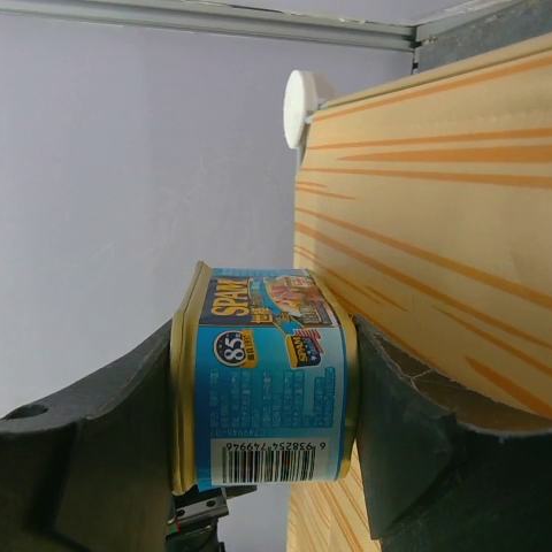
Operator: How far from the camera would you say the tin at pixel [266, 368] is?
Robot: 0.115m.
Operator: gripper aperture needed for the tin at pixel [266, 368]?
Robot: 0.049m.
